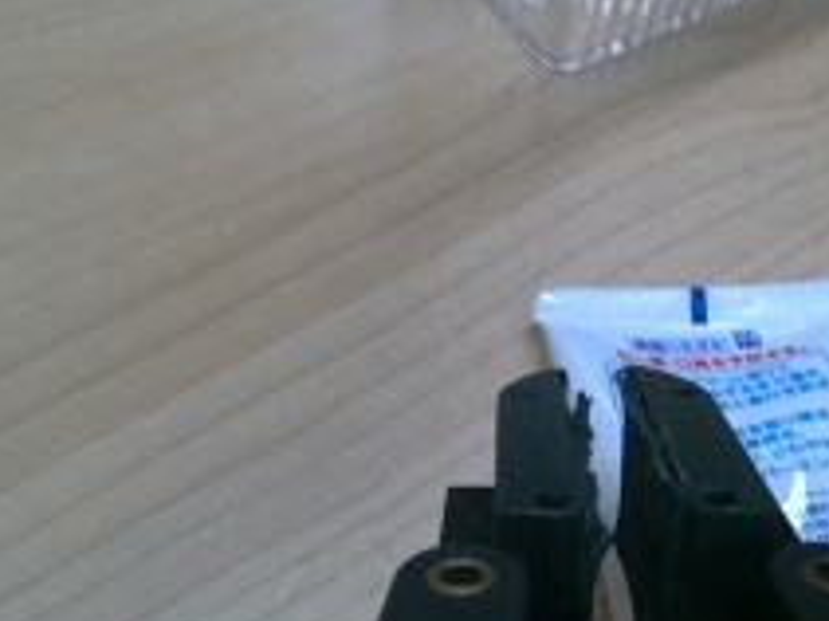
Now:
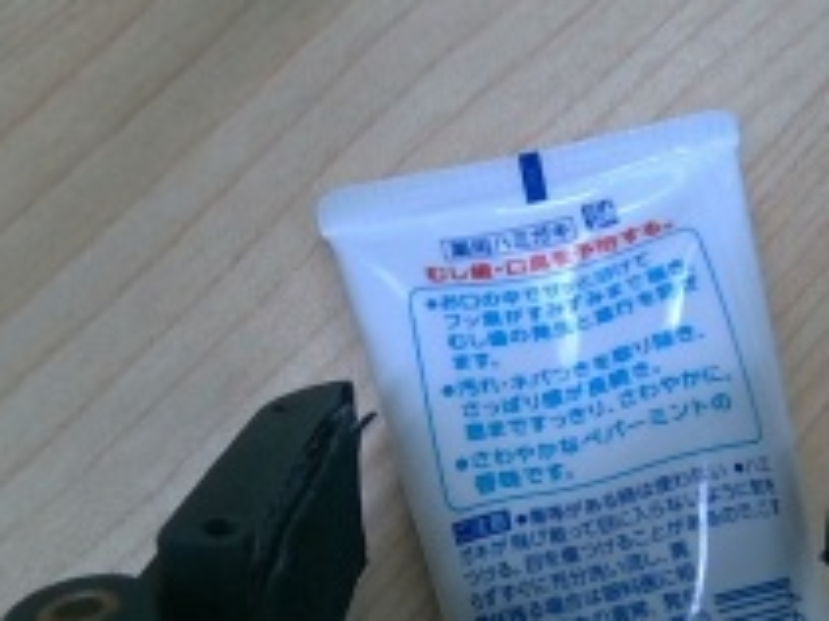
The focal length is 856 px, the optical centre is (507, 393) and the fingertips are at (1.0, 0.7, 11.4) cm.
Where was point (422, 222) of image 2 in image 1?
[612, 324]
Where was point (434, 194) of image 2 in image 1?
[625, 304]
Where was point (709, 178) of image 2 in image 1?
out of view
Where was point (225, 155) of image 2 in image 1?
[462, 260]
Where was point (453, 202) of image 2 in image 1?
[638, 313]
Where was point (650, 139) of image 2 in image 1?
[788, 292]
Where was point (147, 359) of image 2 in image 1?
[377, 391]
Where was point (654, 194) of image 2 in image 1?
[791, 328]
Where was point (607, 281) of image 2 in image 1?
[756, 379]
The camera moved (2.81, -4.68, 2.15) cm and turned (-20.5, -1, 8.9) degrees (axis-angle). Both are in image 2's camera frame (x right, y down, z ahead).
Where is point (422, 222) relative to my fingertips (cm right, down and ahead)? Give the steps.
In image 1: (612, 324)
Lens distortion: small
Without the rotation = (612, 324) rotated by (20.5, 1, -8.9) degrees = (600, -27)
Shift in y = -27 - 222 = -249 px
Pixels from centre = -27 - 393 = -420 px
Depth = (focal length × move down - pixels from centre × move ahead) / shift = (856 × (-4.68) - (-420) × 2.15) / (-249) = (-4006.08 - (-903)) / (-249) = -3103.08 / (-249) = 12.5 cm
Right of the camera = (x - centre x) × depth / focal length = (422 - 507) × 12.5 / 856 = -1.2 cm
Down from the camera = (y - centre y) × depth / focal length = (222 - 393) × 12.5 / 856 = -2.5 cm
From the fingertips = (right, down, depth) - fingertips = (-1.2, -2.5, 12.5) - (1.0, 0.7, 11.4) = (-2.2, -3.2, 1.1) cm
Would closing now pinch that exact spot? no
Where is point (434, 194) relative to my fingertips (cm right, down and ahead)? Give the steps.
In image 1: (625, 304)
Lens distortion: small
Without the rotation = (625, 304) rotated by (20.5, 1, -8.9) degrees = (612, -54)
Shift in y = -54 - 194 = -248 px
Pixels from centre = -54 - 393 = -447 px
Depth = (focal length × move down - pixels from centre × move ahead) / shift = (856 × (-4.68) - (-447) × 2.15) / (-248) = (-4006.08 - (-961.05)) / (-248) = -3045.03 / (-248) = 12.3 cm
Right of the camera = (x - centre x) × depth / focal length = (434 - 507) × 12.3 / 856 = -1.0 cm
Down from the camera = (y - centre y) × depth / focal length = (194 - 393) × 12.3 / 856 = -2.9 cm
From the fingertips = (right, down, depth) - fingertips = (-1.0, -2.9, 12.3) - (1.0, 0.7, 11.4) = (-2.0, -3.6, 0.9) cm
Would closing now pinch that exact spot? no
